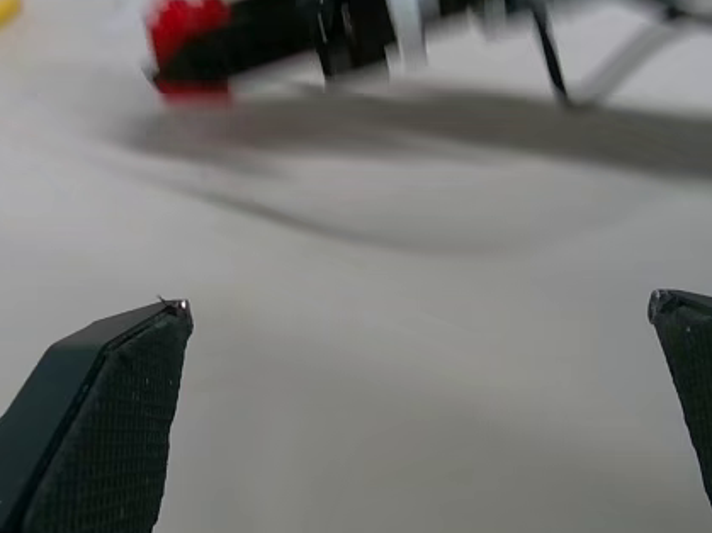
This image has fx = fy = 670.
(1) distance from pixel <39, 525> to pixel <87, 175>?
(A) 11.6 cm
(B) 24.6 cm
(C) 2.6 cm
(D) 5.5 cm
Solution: (B) 24.6 cm
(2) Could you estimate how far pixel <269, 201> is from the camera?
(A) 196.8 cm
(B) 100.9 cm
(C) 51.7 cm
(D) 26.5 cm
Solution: (D) 26.5 cm
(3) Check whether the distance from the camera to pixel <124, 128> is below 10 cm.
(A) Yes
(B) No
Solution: (B) No
